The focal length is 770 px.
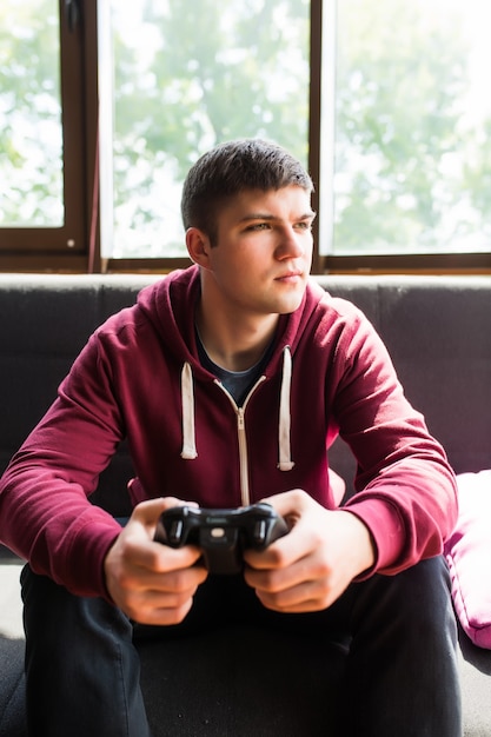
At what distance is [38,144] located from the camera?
236cm

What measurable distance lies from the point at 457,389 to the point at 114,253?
119cm

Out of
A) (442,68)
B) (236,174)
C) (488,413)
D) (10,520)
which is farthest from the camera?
(442,68)

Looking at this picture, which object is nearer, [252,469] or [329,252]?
[252,469]

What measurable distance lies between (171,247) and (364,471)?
138 cm

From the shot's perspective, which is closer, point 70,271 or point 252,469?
point 252,469

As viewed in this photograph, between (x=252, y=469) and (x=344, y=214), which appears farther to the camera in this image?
(x=344, y=214)

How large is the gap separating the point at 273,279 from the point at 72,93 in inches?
53.5

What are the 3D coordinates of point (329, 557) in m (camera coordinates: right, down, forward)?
(0.09, 0.19, 0.79)

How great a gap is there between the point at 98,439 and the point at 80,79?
147cm

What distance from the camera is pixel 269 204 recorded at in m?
1.21

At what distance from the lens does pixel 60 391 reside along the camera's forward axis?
1202 mm

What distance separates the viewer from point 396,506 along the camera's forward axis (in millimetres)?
922

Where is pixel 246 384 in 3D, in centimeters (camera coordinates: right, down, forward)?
(0, 3, 127)

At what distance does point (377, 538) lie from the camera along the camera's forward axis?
88 centimetres

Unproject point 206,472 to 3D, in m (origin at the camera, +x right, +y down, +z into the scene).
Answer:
(-0.06, 0.17, 1.23)

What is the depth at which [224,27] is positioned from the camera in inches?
89.6

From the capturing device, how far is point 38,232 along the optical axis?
233 cm

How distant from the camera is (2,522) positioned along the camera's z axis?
1024mm

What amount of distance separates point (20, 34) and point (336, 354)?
1720 mm

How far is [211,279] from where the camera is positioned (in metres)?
1.31

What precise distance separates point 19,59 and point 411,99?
1.19m

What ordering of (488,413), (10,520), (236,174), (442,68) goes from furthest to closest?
(442,68)
(488,413)
(236,174)
(10,520)
